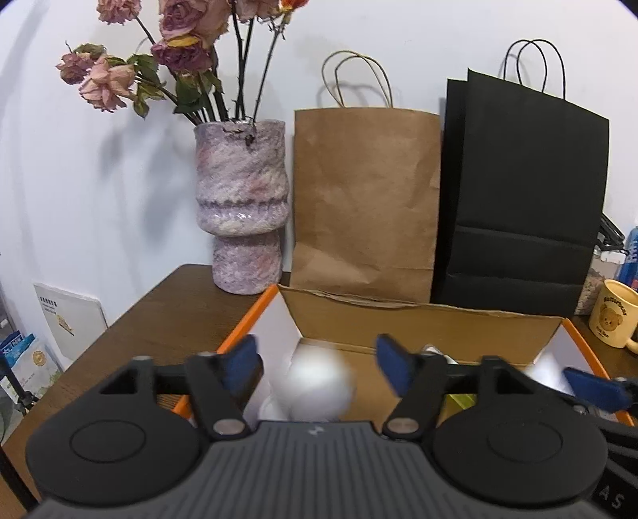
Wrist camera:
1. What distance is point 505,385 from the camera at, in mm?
79 millimetres
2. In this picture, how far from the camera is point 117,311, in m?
0.654 metres
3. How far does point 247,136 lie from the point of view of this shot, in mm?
321 millimetres
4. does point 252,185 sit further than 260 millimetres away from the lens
Yes
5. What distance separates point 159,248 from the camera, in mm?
549 millimetres
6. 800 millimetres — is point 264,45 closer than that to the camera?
Yes
